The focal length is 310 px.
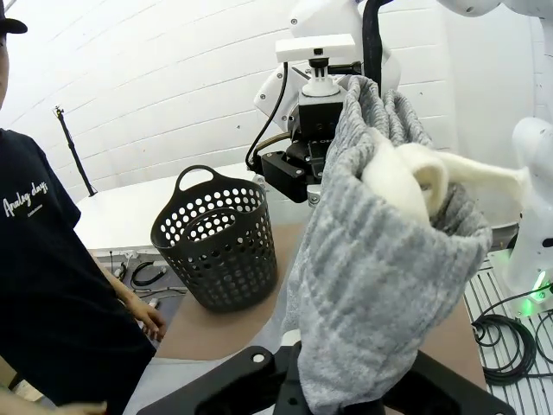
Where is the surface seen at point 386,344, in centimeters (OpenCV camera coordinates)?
(2.7, 3.2, 6.7)

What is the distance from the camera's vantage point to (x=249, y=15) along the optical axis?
1.441 meters

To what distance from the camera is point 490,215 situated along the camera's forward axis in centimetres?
165.2

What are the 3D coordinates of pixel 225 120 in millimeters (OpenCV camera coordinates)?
(-285, -524, 1731)

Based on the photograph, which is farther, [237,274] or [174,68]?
[174,68]

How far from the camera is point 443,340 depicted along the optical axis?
427 mm

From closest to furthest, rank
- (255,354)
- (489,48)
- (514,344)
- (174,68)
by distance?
(255,354), (514,344), (489,48), (174,68)

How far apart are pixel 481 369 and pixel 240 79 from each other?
166.7 centimetres

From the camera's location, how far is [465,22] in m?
1.200

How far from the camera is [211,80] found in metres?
1.634

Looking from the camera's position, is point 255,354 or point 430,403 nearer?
point 430,403

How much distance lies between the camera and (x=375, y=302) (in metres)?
0.065

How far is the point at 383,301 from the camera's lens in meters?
0.064

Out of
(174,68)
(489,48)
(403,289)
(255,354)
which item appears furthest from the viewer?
(174,68)

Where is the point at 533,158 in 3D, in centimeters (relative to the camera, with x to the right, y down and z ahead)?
(49.2, -10.1, 44.3)

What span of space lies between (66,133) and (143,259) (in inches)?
49.08

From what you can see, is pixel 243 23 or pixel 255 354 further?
pixel 243 23

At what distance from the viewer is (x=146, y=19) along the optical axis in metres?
1.476

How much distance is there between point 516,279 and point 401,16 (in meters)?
1.409

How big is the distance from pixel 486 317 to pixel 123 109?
6.880ft

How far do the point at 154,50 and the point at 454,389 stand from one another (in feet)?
6.429

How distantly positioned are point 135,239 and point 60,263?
0.529 m

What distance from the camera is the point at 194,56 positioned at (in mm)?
1574
